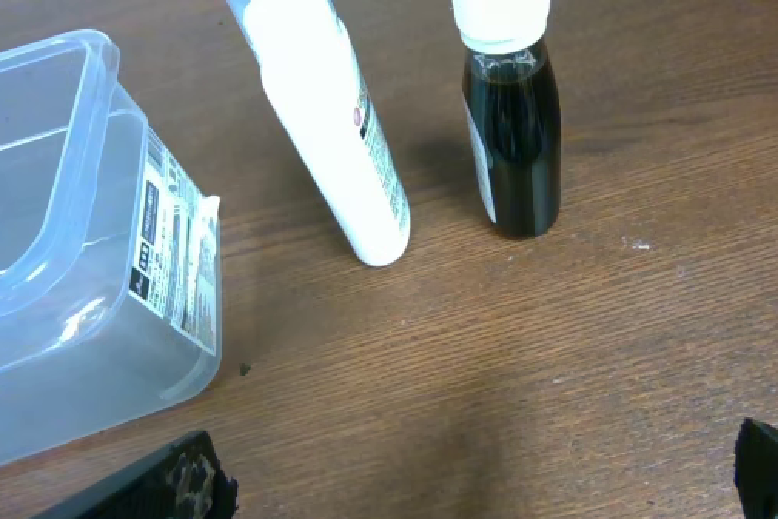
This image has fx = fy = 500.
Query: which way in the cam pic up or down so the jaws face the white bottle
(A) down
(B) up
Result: B
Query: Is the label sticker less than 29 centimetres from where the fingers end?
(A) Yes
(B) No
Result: A
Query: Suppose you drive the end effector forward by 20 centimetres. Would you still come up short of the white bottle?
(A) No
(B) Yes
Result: A
